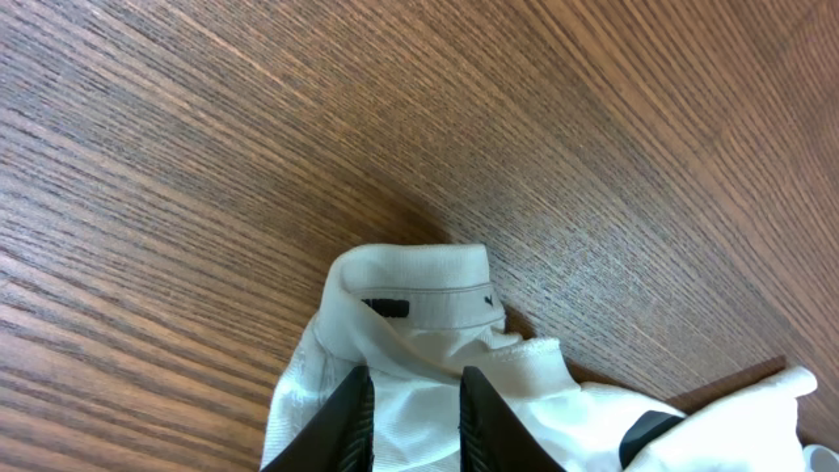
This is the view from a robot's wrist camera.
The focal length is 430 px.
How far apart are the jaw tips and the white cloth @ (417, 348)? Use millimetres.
Around 25 mm, I'd say.
